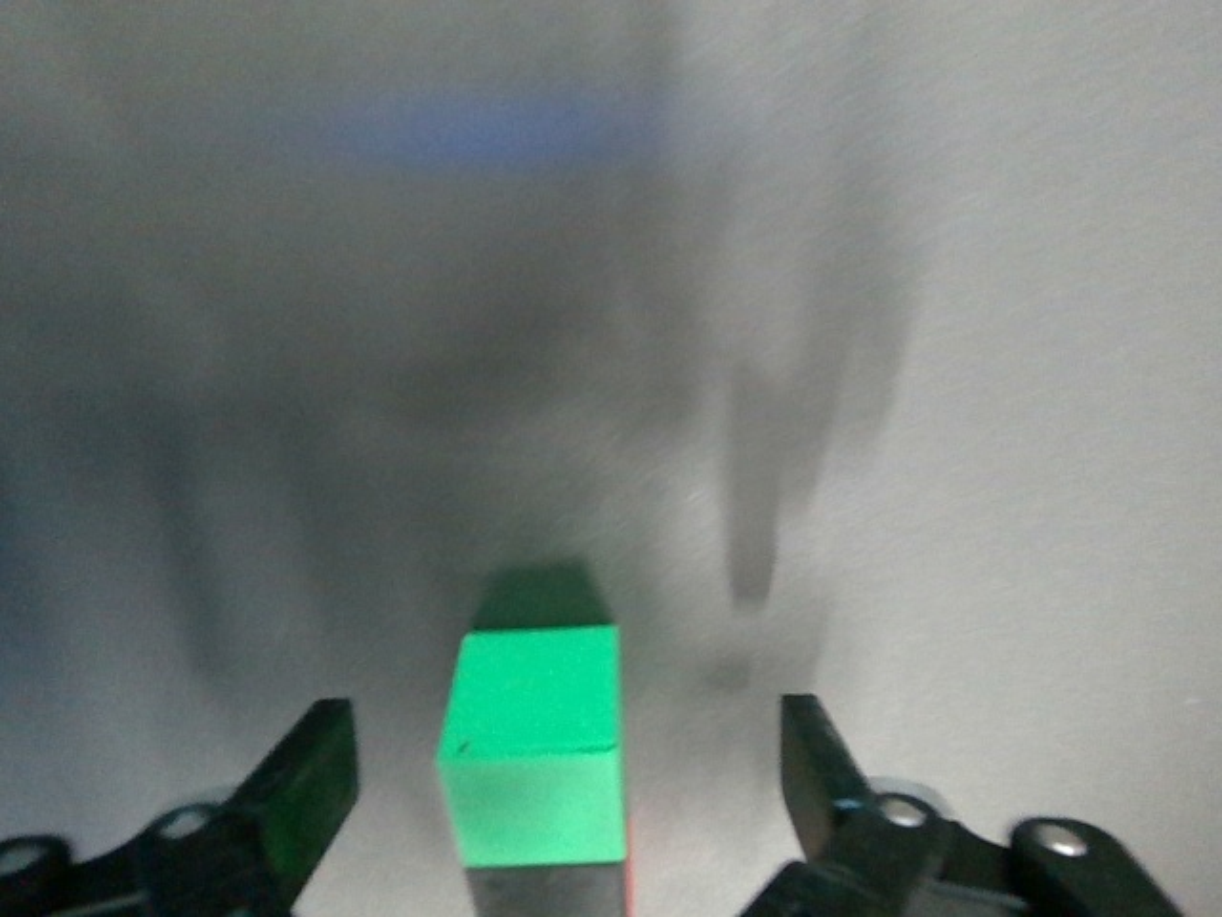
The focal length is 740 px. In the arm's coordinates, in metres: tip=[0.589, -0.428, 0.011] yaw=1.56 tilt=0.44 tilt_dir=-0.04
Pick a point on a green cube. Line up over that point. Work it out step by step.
Green cube: pixel (535, 744)
Going straight down, the gripper lands at: (570, 746)
Gap right in the image: about -0.004 m
Gap up in the image: about 0.023 m
Image right, in the arm's axes = (cos(yaw), sin(yaw)) = (cos(1.56), sin(1.56)) = (0.011, 1.000)
Image up, in the arm's axes = (-sin(yaw), cos(yaw)) = (-1.000, 0.011)
Move = gap right * image right + gap up * image up = -0.004 * (0.011, 1.000) + 0.023 * (-1.000, 0.011) = (-0.023, -0.004) m
New position = tip + move = (0.589, -0.428) + (-0.023, -0.004) = (0.566, -0.432) m
Length of the move = sqrt((-0.023)^2 + (-0.004)^2) = 0.023 m
Lined up already (within 0.02 m)? 0.023 >= 0.02, so no
